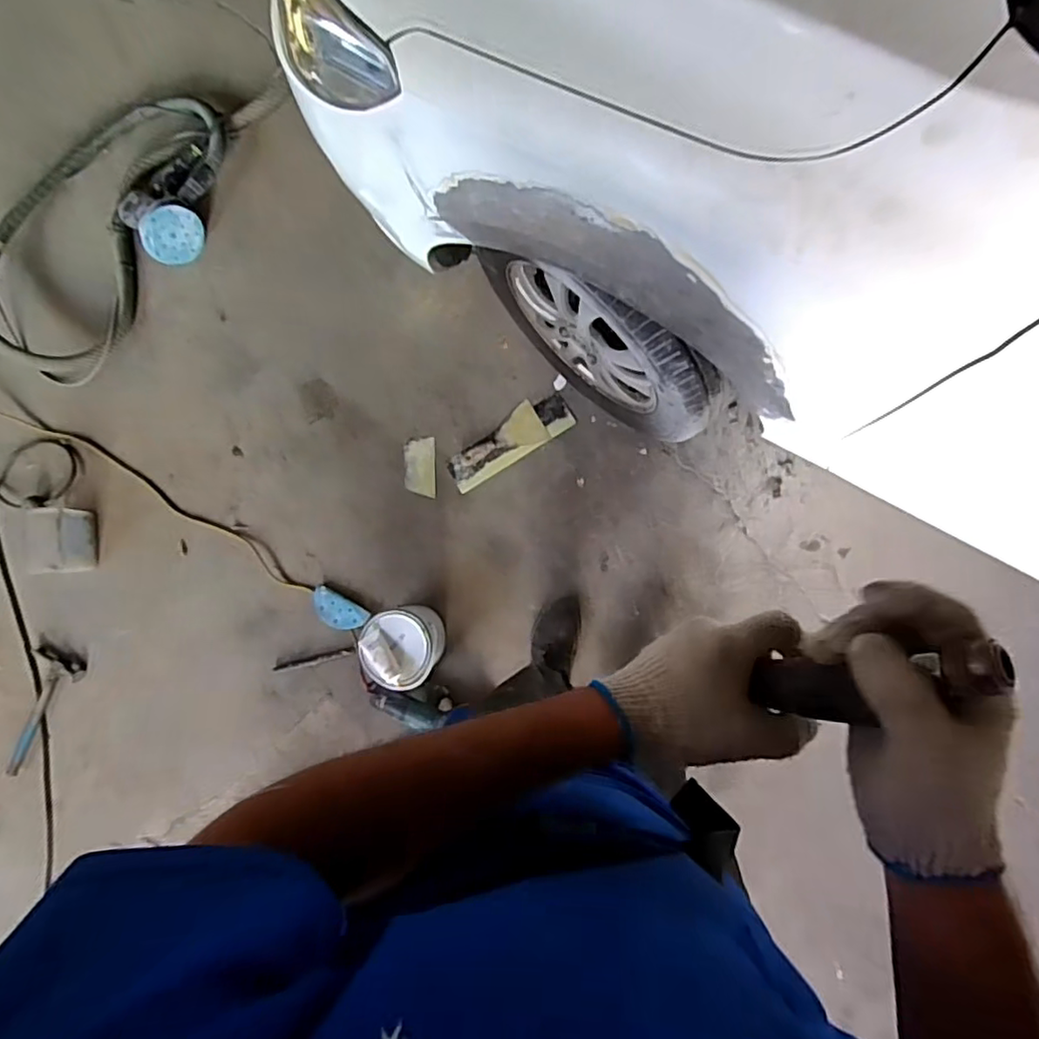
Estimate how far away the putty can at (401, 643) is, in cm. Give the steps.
Endpoints: (357, 648), (445, 648)
Real size ≈ 18.7 cm
Apparent size = 445 − 357 = 88 px
Focal length ≈ 610 px
Distance from the camera = focal length × real size / apparent size = 610 × 18.7 / 88 = 129.6 cm
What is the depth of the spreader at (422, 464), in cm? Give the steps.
Endpoints: (423, 437), (425, 497)
Real size ≈ 14.0 cm
Apparent size = √((425 − 423)² + (497 − 437)²) = 60 px
Distance from the camera = focal length × real size / apparent size = 610 × 14.0 / 60 = 142.3 cm
